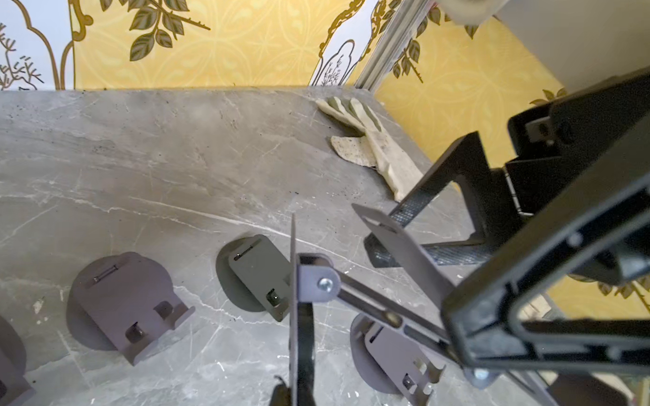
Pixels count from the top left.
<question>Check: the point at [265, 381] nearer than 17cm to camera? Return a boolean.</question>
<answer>False</answer>
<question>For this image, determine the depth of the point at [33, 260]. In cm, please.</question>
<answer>23.4cm.</answer>
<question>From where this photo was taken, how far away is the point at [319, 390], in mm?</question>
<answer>293mm.</answer>
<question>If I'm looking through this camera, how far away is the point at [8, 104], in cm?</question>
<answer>30.4cm.</answer>
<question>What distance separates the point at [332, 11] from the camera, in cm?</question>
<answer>59.2cm.</answer>
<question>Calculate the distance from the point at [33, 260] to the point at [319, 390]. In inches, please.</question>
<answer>10.9in.</answer>
